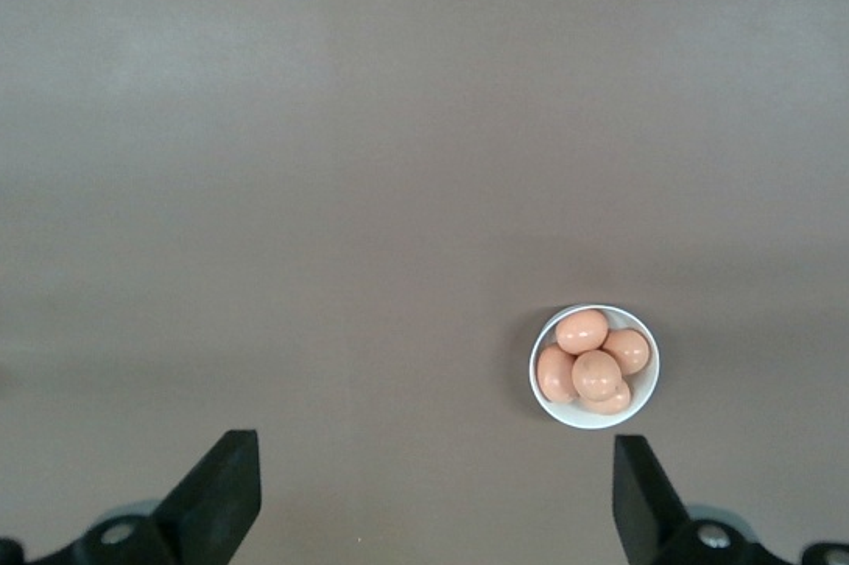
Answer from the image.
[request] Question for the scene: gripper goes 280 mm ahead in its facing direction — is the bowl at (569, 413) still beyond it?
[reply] Yes.
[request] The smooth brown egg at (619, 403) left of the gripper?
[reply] No.
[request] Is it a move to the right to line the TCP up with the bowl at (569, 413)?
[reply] Yes.
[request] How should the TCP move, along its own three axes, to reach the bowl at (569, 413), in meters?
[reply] Right: 0.094 m, down: 0.153 m and forward: 0.368 m.
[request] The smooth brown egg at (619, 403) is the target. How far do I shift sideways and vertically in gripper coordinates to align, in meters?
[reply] Right: 0.138 m and down: 0.141 m.
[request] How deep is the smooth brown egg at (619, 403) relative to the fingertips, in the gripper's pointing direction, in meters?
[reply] 0.362 m.
